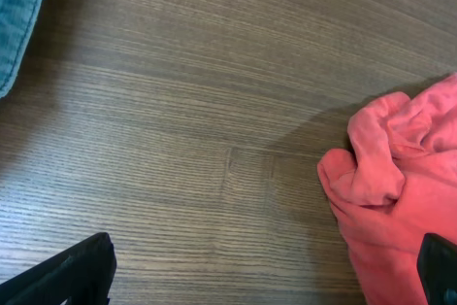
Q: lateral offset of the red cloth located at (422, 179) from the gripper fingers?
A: Right by 11.1 centimeters
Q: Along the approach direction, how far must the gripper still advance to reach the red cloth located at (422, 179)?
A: About 11.9 centimeters
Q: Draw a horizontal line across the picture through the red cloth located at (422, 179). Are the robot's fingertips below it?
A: Yes
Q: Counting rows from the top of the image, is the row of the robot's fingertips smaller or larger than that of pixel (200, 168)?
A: Larger
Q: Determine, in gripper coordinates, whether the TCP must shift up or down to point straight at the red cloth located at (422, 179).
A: Down
